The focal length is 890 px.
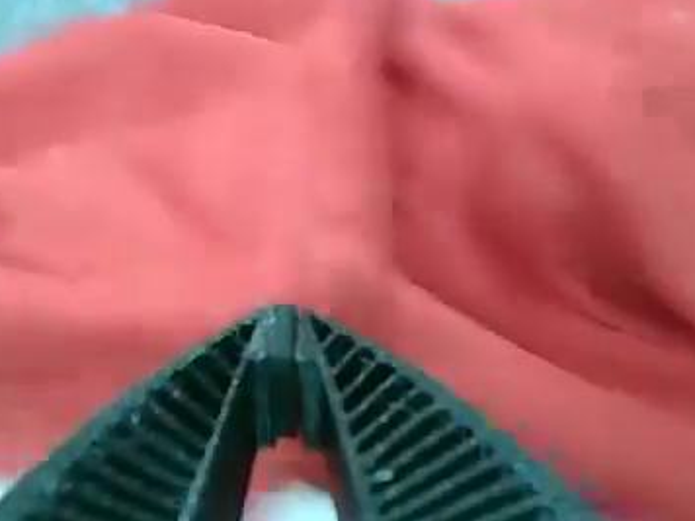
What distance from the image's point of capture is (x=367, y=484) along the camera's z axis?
9.2 centimetres

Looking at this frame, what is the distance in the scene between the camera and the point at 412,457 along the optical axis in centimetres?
9.5

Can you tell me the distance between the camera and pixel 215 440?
0.099 meters

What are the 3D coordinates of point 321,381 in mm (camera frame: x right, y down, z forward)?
(-3, 15, 112)

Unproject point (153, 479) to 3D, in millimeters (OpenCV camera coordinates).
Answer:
(-20, 22, 94)

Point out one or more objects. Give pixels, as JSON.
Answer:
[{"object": "red shirt", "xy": [129, 160]}]

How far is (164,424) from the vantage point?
101mm

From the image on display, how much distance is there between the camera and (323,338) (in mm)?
121

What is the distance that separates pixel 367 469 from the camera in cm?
9.5

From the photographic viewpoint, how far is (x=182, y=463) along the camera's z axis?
0.097m

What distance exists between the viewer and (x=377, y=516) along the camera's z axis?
3.47 inches
